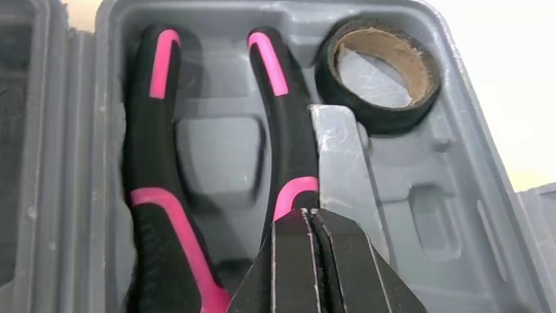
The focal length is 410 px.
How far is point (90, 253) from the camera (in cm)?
8.6
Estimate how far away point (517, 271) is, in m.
0.109
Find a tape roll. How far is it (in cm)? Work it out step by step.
Position in the image: (367, 35)
Edges: (325, 40), (428, 110)
Span in the image = sqrt((428 - 325)**2 + (110 - 40)**2) = 125 px
Actual span ~ 4.0 cm
Depth = focal length * actual span / span in the image = 410 * 4.0 / 125 = 13.1 cm
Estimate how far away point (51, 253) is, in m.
0.084
